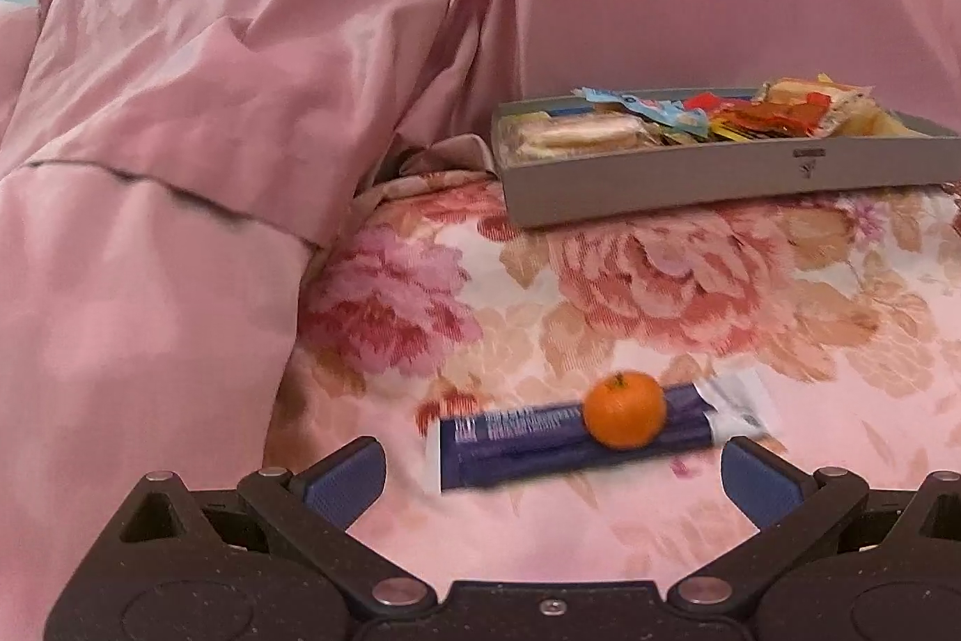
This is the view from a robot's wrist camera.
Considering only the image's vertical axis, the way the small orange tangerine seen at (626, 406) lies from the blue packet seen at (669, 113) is down.
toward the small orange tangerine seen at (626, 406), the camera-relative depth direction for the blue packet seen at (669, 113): closer
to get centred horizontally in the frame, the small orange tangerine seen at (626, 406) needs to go left.
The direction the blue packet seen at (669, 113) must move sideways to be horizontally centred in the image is left.
